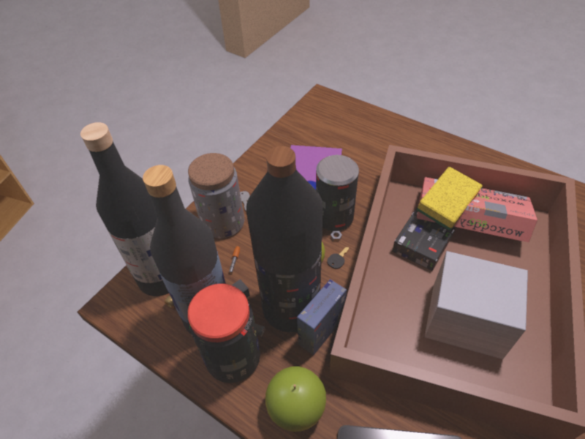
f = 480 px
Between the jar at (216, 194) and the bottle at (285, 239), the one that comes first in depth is the bottle.
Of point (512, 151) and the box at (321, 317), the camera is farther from point (512, 151).
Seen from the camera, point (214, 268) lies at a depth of 23.4 in.
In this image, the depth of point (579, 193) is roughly 33.4 in.
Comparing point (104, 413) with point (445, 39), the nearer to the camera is point (104, 413).
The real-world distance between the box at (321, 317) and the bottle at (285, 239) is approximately 5.9 in.
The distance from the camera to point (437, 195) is 29.5 in.
